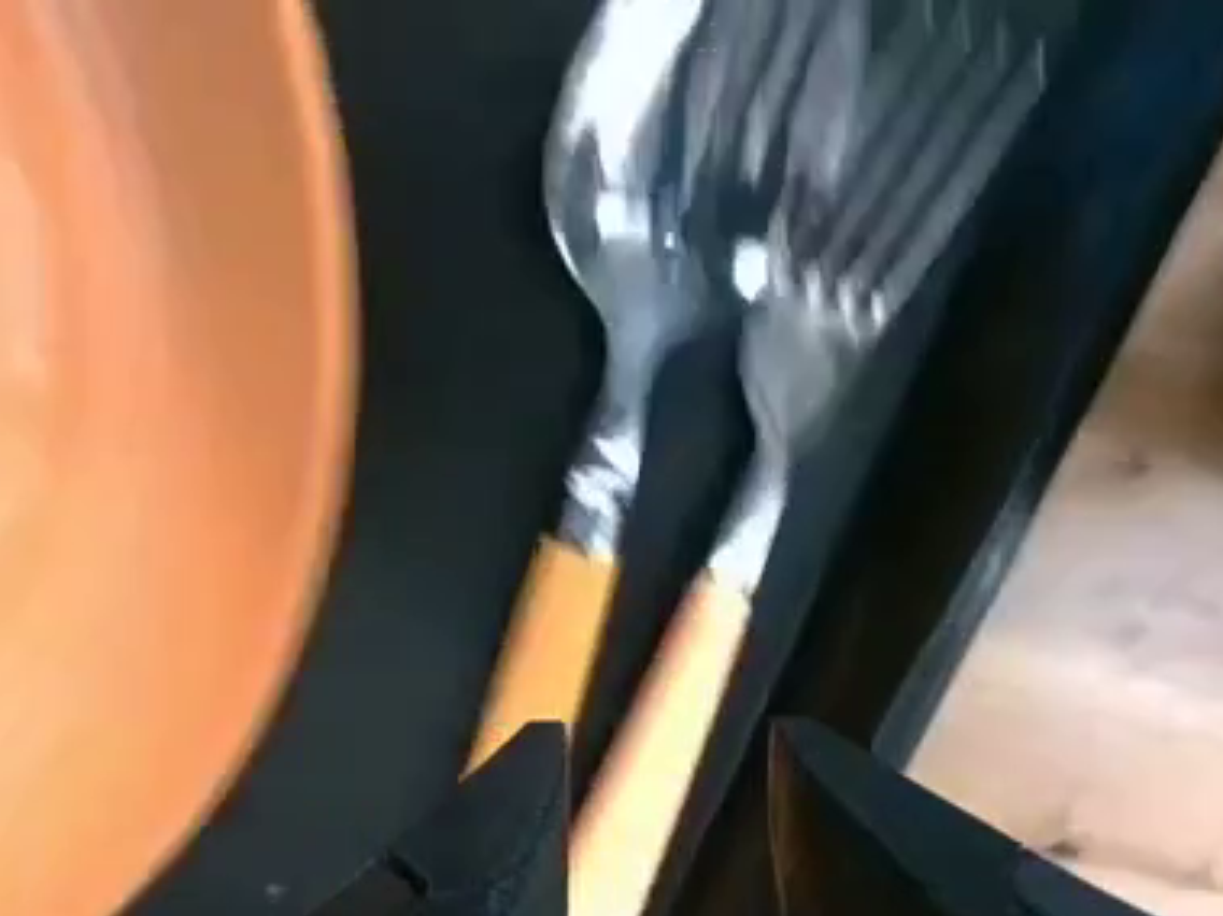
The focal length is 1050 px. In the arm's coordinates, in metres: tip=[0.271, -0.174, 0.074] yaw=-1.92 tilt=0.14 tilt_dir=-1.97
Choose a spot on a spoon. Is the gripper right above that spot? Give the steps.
Spoon: at (624, 356)
Spot straight below the gripper: (586, 544)
Offset right in the image ≈ 0.006 m
Offset up in the image ≈ 0.030 m
Image right, in the arm's axes = (cos(yaw), sin(yaw)) = (cos(-1.92), sin(-1.92)) = (-0.342, -0.940)
Image up, in the arm's axes = (-sin(yaw), cos(yaw)) = (0.940, -0.342)
Move = offset right × image right + offset up × image up = 0.006 × (-0.342, -0.940) + 0.030 × (0.940, -0.342) = (0.026, -0.016) m
New position = tip + move = (0.271, -0.174) + (0.026, -0.016) = (0.297, -0.190) m
Distance to move = √(0.026² + (-0.016)²) = 0.031 m
Lined up (within 0.02 m)? 0.031 ≥ 0.02, so no
